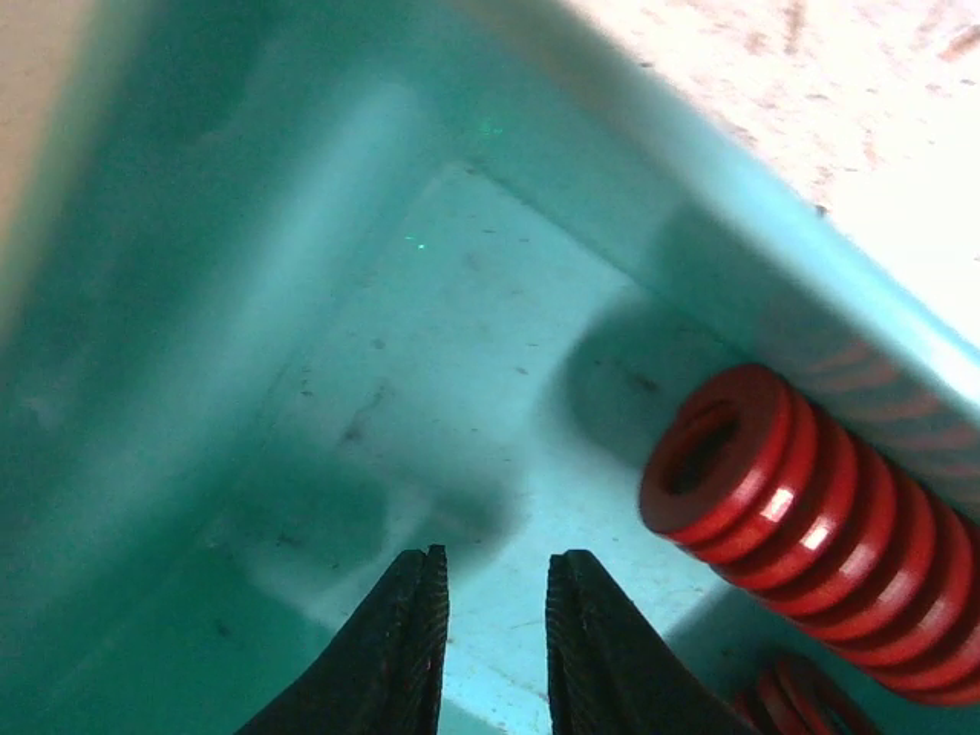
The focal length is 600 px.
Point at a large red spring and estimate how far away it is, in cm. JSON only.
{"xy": [757, 483], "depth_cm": 8.0}
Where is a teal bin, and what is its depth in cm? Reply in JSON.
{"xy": [375, 279], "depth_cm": 9.8}
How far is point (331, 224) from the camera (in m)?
0.10
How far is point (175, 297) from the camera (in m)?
0.10
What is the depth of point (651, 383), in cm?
10.2
